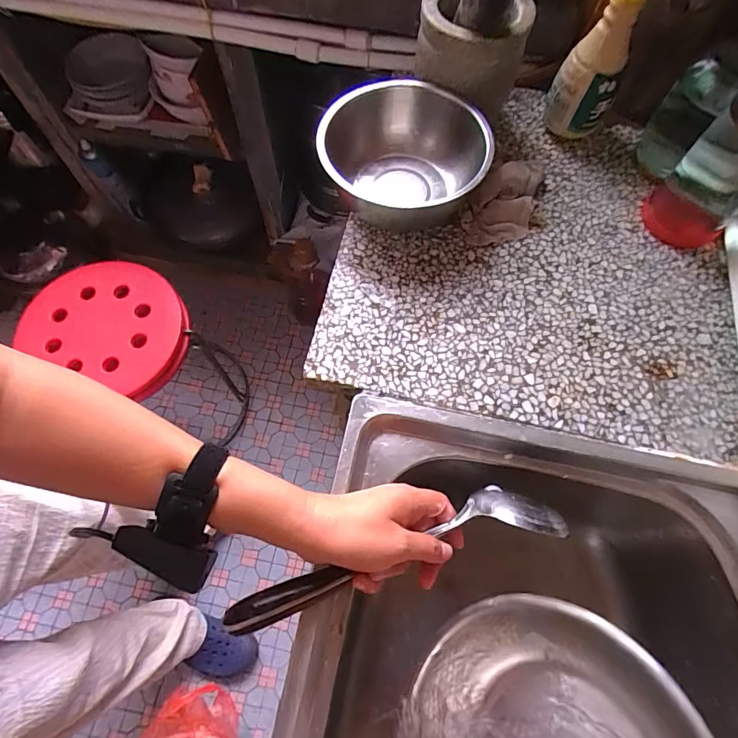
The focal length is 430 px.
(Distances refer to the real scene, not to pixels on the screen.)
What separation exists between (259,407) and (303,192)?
2.040 feet

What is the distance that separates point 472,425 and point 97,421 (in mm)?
313

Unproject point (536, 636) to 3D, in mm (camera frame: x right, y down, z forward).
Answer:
(164, 261, 423)

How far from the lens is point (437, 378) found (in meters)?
0.451

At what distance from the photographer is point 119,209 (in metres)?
1.289

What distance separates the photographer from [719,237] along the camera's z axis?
504 millimetres

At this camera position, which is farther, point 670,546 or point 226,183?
point 226,183

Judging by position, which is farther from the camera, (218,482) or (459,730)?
(459,730)

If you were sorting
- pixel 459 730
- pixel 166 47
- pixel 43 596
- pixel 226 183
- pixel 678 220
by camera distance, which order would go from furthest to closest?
pixel 226 183 → pixel 43 596 → pixel 166 47 → pixel 678 220 → pixel 459 730

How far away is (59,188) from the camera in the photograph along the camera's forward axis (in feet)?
4.119

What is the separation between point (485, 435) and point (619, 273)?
256 mm

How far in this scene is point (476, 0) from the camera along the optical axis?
1.387 feet

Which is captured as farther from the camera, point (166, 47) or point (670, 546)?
point (166, 47)

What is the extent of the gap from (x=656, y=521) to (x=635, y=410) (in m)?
0.107

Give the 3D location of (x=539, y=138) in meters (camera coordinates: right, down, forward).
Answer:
(0.223, -0.302, 0.568)

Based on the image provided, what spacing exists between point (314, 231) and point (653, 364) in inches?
35.76

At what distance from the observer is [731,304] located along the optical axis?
0.481 m

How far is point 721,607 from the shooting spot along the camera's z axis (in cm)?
39.6

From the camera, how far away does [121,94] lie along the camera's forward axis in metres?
1.037

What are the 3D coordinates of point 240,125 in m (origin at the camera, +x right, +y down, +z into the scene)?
(-0.314, -0.597, 1.063)

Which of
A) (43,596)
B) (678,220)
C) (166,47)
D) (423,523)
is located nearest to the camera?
(423,523)

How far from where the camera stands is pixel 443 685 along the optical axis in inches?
16.76

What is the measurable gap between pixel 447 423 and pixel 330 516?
0.155 m
